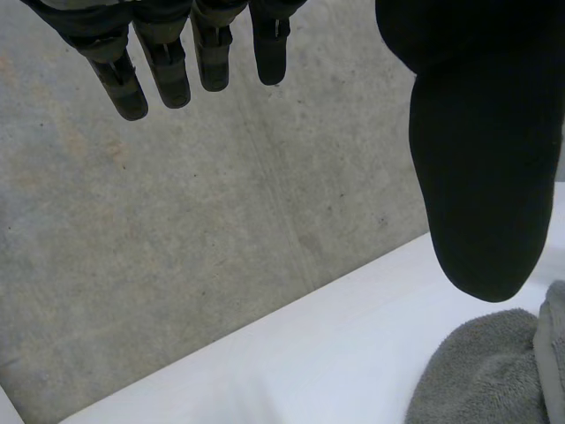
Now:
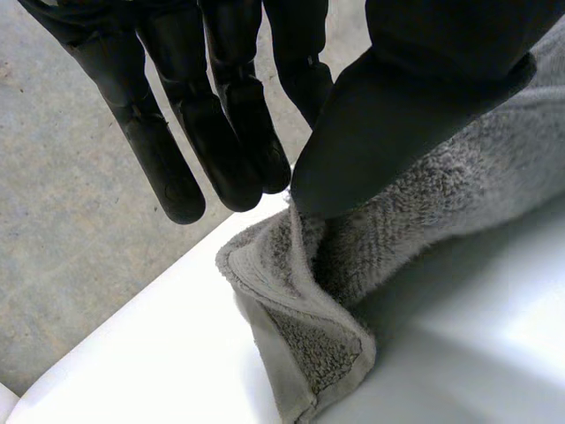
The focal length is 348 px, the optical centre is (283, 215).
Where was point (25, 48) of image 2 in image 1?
[226, 143]
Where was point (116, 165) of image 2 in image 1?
[269, 242]
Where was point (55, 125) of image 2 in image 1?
[232, 205]
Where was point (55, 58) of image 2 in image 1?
[244, 151]
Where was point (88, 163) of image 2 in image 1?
[249, 238]
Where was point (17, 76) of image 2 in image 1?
[215, 165]
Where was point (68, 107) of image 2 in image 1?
[245, 191]
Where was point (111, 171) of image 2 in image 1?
[264, 246]
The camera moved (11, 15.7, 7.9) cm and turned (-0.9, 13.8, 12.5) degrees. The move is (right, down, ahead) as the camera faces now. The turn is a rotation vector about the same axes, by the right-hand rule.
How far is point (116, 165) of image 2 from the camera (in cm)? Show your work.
Same point in image 1: (269, 242)
Lens distortion: small
Corrected for the turn = (269, 242) rotated by (0.9, -13.8, -12.5) degrees = (189, 249)
Shift in y = 249 - 165 = 84 px
Pixels from centre = 249 - 215 = 34 px
Depth = (focal length * move down - pixels from centre * move ahead) / shift = (348 * 15.7 - 34 * 7.9) / 84 = (5463.6 - 268.6) / 84 = 5195 / 84 = 61.8 cm
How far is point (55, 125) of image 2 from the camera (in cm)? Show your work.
Same point in image 1: (232, 205)
Lens distortion: small
Corrected for the turn = (232, 205) rotated by (0.9, -13.8, -12.5) degrees = (140, 220)
Shift in y = 220 - 125 = 95 px
Pixels from centre = 220 - 215 = 5 px
Depth = (focal length * move down - pixels from centre * move ahead) / shift = (348 * 15.7 - 5 * 7.9) / 95 = (5463.6 - 39.5) / 95 = 5424.1 / 95 = 57.1 cm
